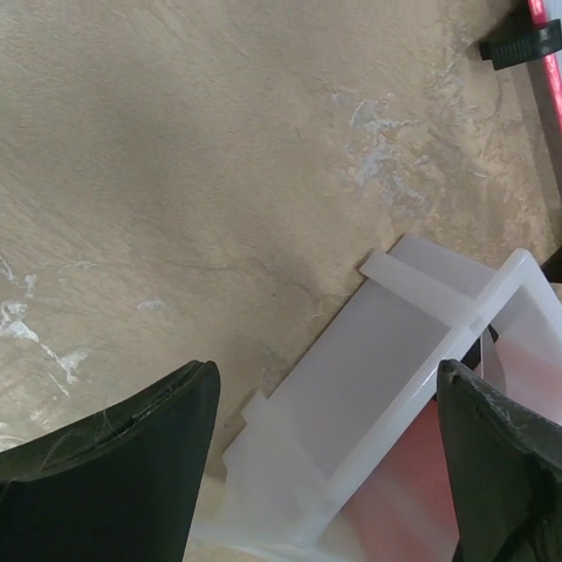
Measured only along the gripper's pointing direction, how far away from the fingertips is the white bin at column 363, row 340 in cm?
about 5.4 cm
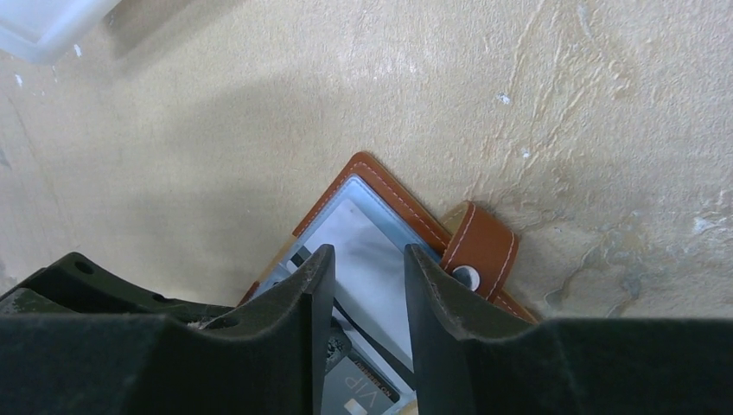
Measured only along the gripper's pointing direction, how far away from the fingertips is the open card holder at column 381, row 183 in cm?
about 2.0 cm
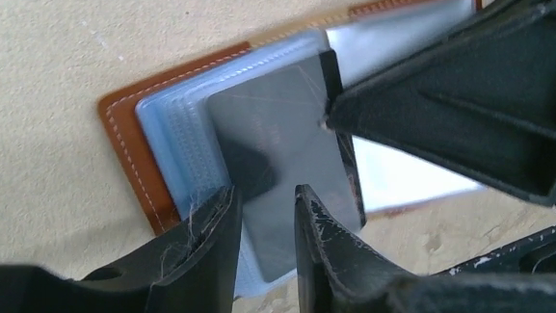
Measured only along the gripper's pointing direction, how far away from the fingertips is the dark grey card at column 283, row 149 in cm?
about 2.1 cm
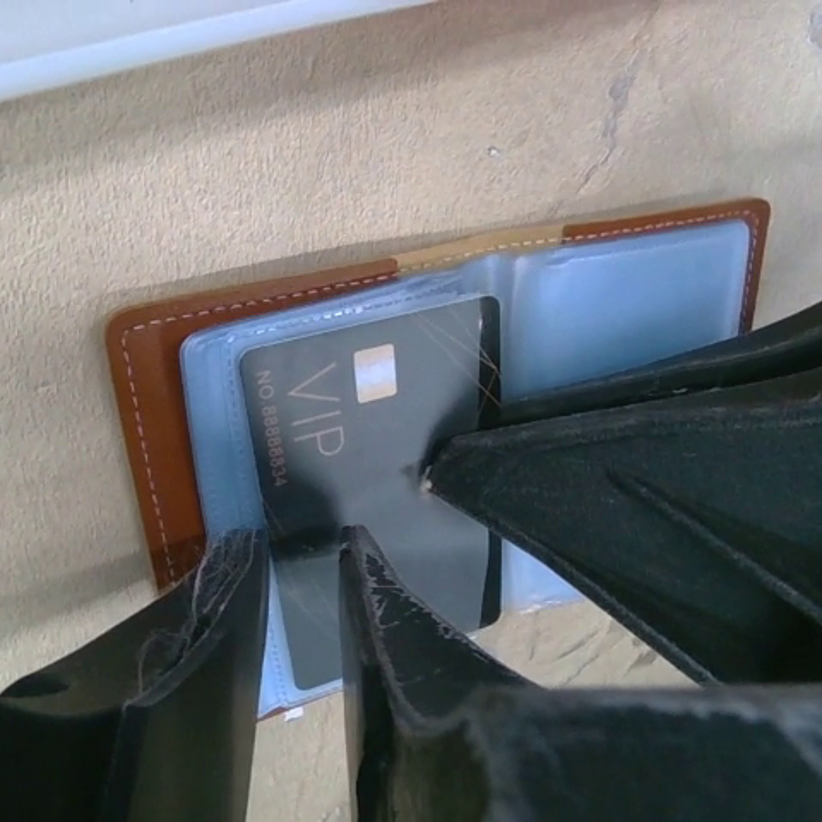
Measured only along the gripper's pointing direction, how far away from the fingertips is the dark credit card marked VIP at column 374, row 420 in cm?
about 2.1 cm
